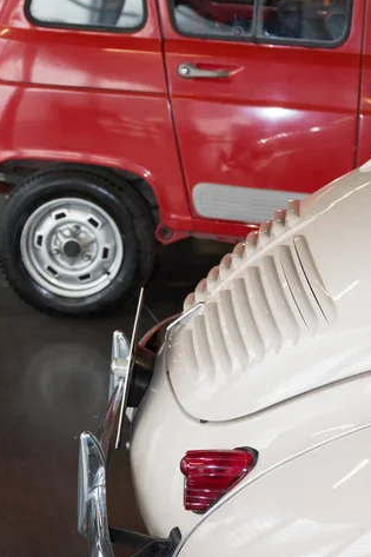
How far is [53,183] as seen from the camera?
4551mm

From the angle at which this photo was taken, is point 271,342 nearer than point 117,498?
Yes

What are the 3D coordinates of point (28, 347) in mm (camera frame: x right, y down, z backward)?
(-733, 325, -4471)

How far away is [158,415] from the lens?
2269 millimetres

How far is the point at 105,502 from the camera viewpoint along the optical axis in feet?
7.47

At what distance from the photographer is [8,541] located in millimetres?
3109

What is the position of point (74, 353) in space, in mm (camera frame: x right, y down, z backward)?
(-513, 350, -4433)

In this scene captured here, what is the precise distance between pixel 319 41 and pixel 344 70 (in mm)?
177

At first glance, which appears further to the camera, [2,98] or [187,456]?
[2,98]

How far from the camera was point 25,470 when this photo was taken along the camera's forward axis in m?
3.51

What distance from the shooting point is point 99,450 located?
230 centimetres

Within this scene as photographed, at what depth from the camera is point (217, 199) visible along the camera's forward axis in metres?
4.46

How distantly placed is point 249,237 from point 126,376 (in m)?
0.62

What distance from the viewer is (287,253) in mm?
2425

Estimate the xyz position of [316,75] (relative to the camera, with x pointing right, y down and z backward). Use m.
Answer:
(0.58, -0.91, -4.29)

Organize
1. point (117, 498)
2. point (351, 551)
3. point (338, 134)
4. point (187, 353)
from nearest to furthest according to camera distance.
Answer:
point (351, 551)
point (187, 353)
point (117, 498)
point (338, 134)

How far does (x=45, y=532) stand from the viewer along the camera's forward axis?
3.17 m

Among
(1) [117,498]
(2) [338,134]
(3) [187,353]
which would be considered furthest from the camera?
(2) [338,134]

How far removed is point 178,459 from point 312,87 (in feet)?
8.36

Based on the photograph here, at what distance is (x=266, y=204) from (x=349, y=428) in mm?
2575

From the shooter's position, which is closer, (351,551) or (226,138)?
(351,551)

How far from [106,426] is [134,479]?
0.77 ft

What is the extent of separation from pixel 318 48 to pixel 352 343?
103 inches
